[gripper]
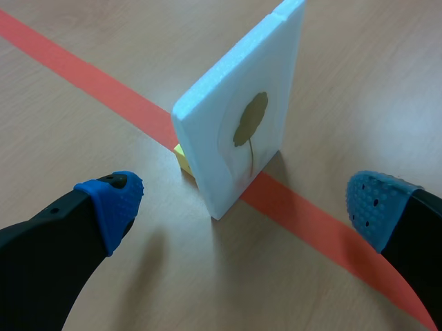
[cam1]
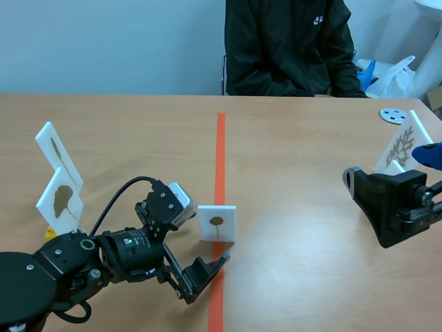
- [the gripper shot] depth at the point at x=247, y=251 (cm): 12.9
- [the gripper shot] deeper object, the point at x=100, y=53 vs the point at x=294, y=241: point at x=100, y=53
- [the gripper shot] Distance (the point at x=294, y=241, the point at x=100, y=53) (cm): 18.0
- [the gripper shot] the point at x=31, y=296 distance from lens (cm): 6.5
